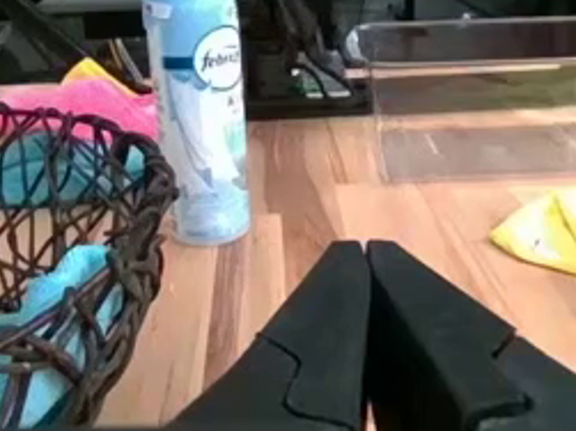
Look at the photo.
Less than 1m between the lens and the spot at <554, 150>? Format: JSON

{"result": true}

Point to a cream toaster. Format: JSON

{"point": null}

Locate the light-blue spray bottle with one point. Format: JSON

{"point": [200, 56]}

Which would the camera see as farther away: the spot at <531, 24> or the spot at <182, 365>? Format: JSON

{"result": "spot at <531, 24>"}

